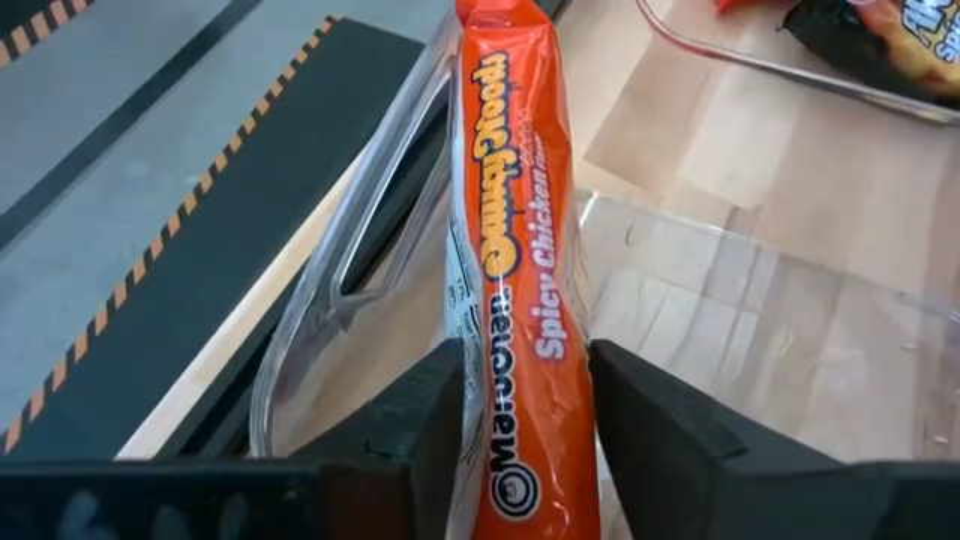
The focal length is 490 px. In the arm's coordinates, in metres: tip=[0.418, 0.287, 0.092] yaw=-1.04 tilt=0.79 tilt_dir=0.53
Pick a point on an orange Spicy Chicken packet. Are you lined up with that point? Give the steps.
Orange Spicy Chicken packet: at (510, 285)
Where the gripper would land if lowered vertically: (529, 359)
Error right in the image ≈ -0.005 m
Error up in the image ≈ 0.010 m
Image right, in the arm's axes = (cos(yaw), sin(yaw)) = (cos(-1.04), sin(-1.04)) = (0.506, -0.862)
Image up, in the arm's axes = (-sin(yaw), cos(yaw)) = (0.862, 0.506)
Move = error right · image right + error up · image up = -0.005 · (0.506, -0.862) + 0.010 · (0.862, 0.506) = (0.006, 0.009) m
Goal = tip + move = (0.418, 0.287) + (0.006, 0.009) = (0.424, 0.296) m
Distance to move = √(0.006² + 0.009²) = 0.011 m
Lined up (within 0.02 m)? 0.011 < 0.02, so yes
